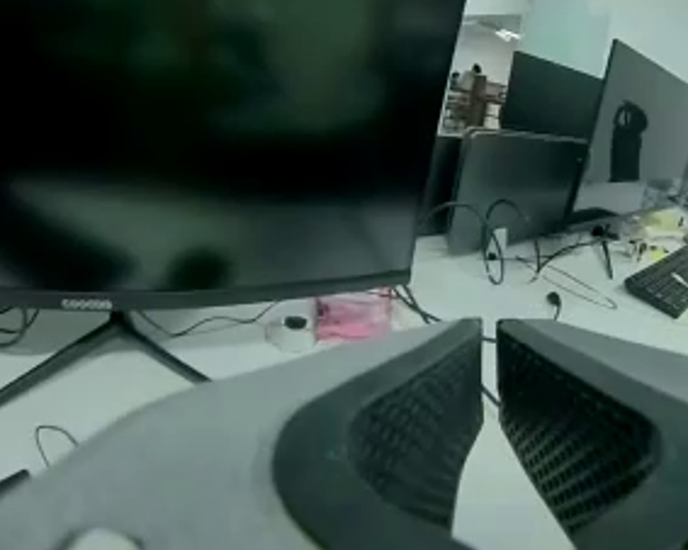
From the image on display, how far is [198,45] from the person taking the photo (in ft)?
0.78

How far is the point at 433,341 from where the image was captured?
10.2cm

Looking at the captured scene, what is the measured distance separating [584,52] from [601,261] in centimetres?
339.5

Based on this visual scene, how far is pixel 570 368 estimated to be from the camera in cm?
7.8

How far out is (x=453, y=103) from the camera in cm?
327.9

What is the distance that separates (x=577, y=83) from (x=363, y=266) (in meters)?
1.07

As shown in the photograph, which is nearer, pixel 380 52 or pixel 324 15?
pixel 324 15

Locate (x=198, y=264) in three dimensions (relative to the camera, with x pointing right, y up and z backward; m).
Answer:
(-0.125, 0.005, -0.339)

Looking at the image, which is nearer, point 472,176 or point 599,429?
point 599,429

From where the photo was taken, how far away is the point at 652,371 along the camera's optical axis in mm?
63

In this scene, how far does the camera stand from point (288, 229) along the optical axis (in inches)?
13.54

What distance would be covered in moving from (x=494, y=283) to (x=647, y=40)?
11.277 ft

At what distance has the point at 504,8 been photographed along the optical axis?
9.676 feet

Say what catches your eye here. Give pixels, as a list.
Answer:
- large curved monitor [110, 59]

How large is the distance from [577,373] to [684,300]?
714 mm

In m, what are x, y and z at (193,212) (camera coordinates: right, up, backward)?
(-0.123, 0.044, -0.312)

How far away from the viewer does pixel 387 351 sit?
0.326ft
